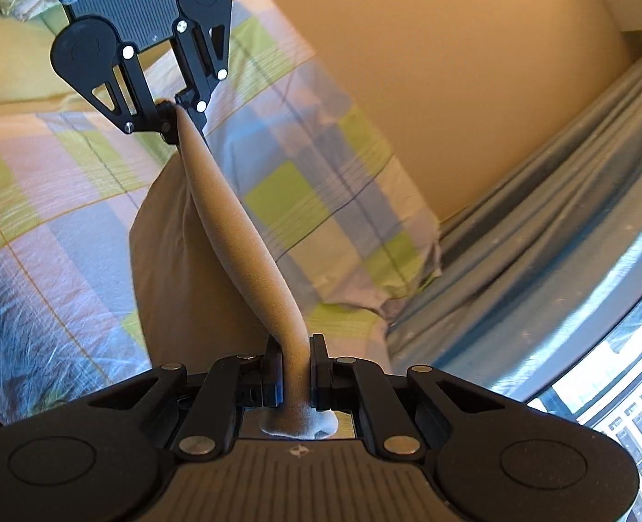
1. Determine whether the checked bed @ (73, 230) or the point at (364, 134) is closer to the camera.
the checked bed @ (73, 230)
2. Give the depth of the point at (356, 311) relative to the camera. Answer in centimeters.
approx. 84.0cm
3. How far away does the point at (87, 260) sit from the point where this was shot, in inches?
approx. 13.2in
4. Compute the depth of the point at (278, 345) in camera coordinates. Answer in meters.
approx. 0.114m
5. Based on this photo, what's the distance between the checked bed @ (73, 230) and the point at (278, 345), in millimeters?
approx. 365mm
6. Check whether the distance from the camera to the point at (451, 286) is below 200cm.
yep
